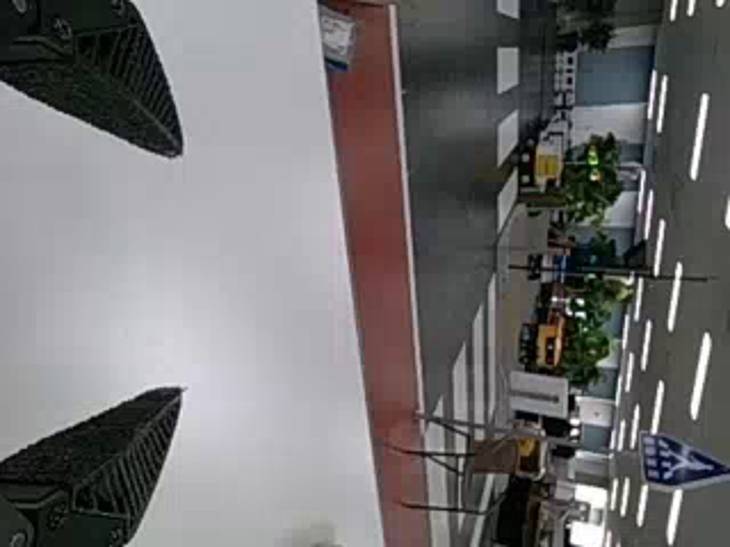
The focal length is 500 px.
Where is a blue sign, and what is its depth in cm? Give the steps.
Location: (687, 461)
Opposite edges: (642, 463), (722, 463)
Size in the image = 722 - 642 = 80 px
Physical size ~ 52.9 cm
Distance from the camera = focal length * physical size / size in the image = 500 * 52.9 / 80 = 330.6 cm
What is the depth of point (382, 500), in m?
3.223
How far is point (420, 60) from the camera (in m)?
3.397
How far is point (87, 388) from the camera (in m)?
0.365
